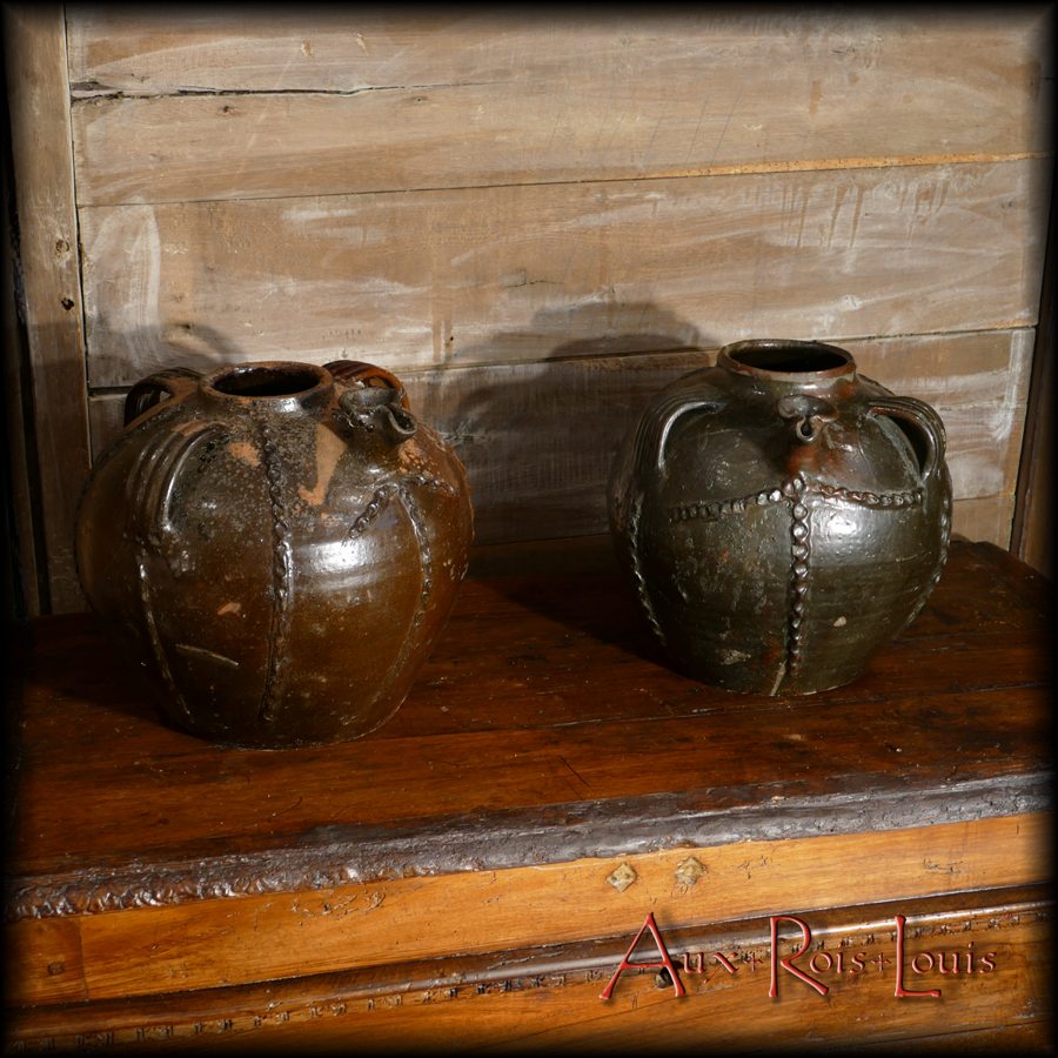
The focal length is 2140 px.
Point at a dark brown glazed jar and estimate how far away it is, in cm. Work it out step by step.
Position in the image: (274, 548)
Opposite edges: (228, 368), (327, 742)
Apparent size = √((327 − 228)² + (742 − 368)²) = 387 px
Real size ≈ 32.2 cm
Distance = focal length × real size ÷ apparent size = 2140 × 32.2 ÷ 387 = 178.1 cm
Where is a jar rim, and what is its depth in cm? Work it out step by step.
Position in the image: (787, 359)
Opposite edges: (717, 355), (855, 363)
Apparent size = √((855 − 717)² + (363 − 355)²) = 138 px
Real size ≈ 12.7 cm
Distance = focal length × real size ÷ apparent size = 2140 × 12.7 ÷ 138 = 196.9 cm
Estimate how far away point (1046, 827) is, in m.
1.848
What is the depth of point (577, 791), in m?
1.806
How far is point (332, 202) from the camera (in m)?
2.038
